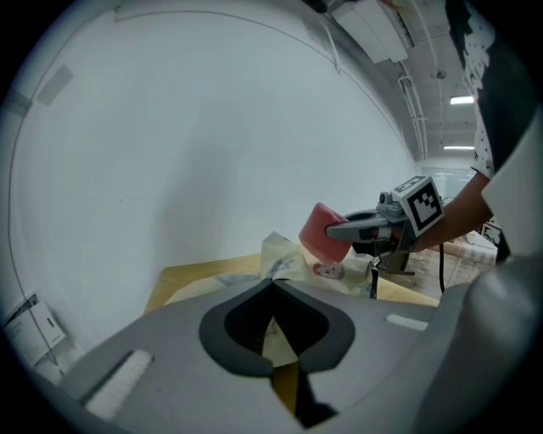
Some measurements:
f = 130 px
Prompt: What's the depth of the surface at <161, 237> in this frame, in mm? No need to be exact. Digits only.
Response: 348

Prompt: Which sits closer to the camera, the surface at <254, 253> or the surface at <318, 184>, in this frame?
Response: surface at <254, 253>

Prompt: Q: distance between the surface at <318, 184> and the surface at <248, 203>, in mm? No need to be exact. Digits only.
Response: 375

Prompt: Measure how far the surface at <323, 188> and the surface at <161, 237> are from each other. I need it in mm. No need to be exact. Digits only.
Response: 740

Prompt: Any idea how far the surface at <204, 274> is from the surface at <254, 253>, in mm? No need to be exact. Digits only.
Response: 210

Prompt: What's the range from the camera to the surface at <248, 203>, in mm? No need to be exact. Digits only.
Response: 473

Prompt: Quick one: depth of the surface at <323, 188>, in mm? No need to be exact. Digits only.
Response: 644

